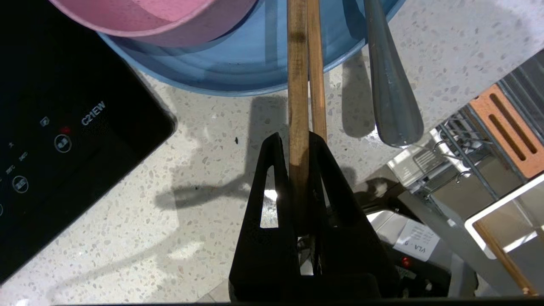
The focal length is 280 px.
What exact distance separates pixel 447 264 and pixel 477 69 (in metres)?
0.860

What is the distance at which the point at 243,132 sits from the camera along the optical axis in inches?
7.16

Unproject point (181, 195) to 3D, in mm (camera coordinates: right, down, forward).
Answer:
(-63, 26, 194)

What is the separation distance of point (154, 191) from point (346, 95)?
14.6 cm

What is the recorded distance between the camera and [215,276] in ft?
0.654

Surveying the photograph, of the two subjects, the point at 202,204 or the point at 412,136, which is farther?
the point at 202,204

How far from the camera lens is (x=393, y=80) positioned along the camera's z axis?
0.404 ft

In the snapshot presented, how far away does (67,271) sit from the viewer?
21.5 cm

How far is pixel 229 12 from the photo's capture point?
0.128 metres

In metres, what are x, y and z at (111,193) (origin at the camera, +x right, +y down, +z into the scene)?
(-0.116, 0.026, 0.200)

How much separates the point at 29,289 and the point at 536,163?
0.617 m

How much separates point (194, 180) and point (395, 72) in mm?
139

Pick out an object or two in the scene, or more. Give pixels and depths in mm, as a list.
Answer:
- pink bowl (140, 19): 155 mm

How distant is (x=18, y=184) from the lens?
0.196 metres

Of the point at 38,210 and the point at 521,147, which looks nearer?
the point at 38,210

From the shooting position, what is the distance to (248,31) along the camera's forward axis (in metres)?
0.161

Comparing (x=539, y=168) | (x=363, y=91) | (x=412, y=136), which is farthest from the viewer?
(x=539, y=168)

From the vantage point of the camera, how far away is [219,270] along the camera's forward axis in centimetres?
19.8
